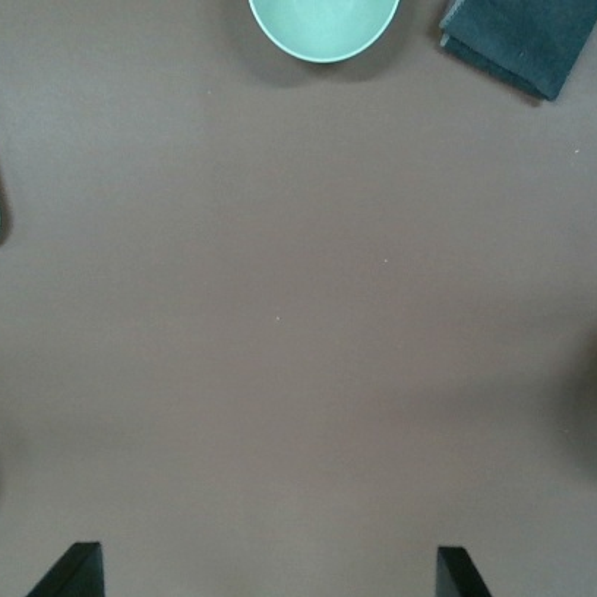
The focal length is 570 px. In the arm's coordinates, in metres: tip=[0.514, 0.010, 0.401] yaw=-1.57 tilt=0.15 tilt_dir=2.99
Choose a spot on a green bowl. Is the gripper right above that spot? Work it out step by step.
Green bowl: at (316, 29)
Spot straight below the gripper: (306, 306)
Gap right in the image ≈ 0.013 m
Gap up in the image ≈ 0.236 m
Image right, in the arm's axes = (cos(yaw), sin(yaw)) = (cos(-1.57), sin(-1.57)) = (0.001, -1.000)
Image up, in the arm's axes = (-sin(yaw), cos(yaw)) = (1.000, 0.001)
Move = gap right × image right + gap up × image up = 0.013 × (0.001, -1.000) + 0.236 × (1.000, 0.001) = (0.236, -0.013) m
New position = tip + move = (0.514, 0.010) + (0.236, -0.013) = (0.750, -0.003) m
Distance to move = √(0.236² + (-0.013)²) = 0.236 m
Lined up (within 0.02 m)? 0.236 ≥ 0.02, so no
